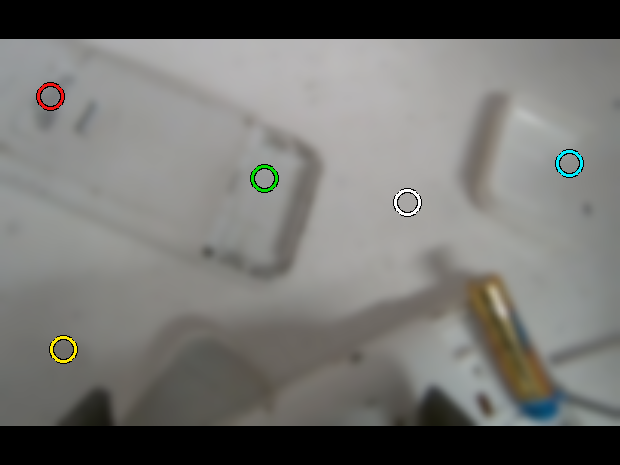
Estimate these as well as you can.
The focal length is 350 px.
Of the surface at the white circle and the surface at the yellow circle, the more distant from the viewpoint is the surface at the white circle.
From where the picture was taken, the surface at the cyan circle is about 17 cm away.
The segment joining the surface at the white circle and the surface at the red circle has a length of 14 cm.
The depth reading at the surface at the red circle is 11 cm.
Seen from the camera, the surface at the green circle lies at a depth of 13 cm.
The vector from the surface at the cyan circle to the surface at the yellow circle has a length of 21 cm.
